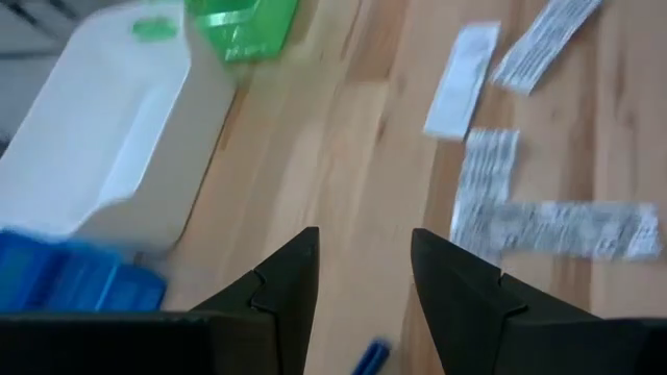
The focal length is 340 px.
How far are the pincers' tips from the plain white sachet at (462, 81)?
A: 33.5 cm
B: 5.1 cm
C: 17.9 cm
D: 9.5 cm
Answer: C
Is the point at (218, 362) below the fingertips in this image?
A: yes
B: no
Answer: A
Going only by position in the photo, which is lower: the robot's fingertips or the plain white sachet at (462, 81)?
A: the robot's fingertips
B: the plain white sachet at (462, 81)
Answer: A
